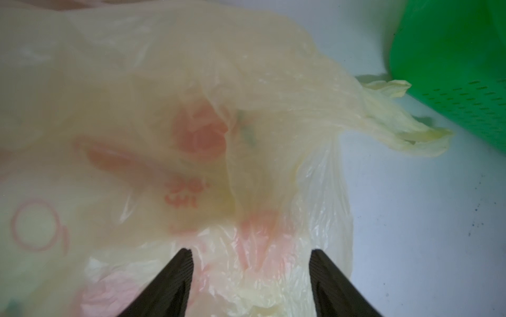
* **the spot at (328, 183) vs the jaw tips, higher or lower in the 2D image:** higher
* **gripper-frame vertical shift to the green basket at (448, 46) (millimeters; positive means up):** 97
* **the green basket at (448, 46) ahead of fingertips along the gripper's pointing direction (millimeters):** 77
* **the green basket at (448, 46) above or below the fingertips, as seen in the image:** above
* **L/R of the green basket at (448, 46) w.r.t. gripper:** right
